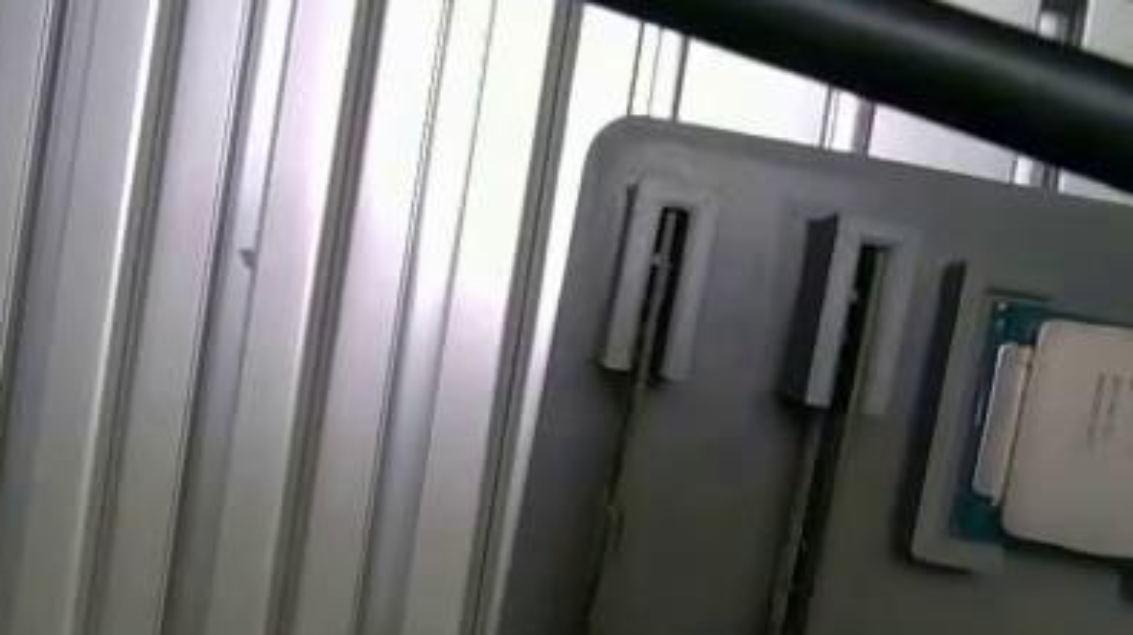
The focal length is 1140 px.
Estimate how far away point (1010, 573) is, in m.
0.224
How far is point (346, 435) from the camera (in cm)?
22.9
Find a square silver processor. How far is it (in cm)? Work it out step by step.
Location: (1122, 415)
Edges: (1087, 554), (1125, 327)
Size in pixels = √((1125 − 1087)² + (554 − 327)²) = 230 px
True size ≈ 4.3 cm
Depth = focal length × true size ÷ size in pixels = 1140 × 4.3 ÷ 230 = 21.3 cm
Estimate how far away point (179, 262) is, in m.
0.229
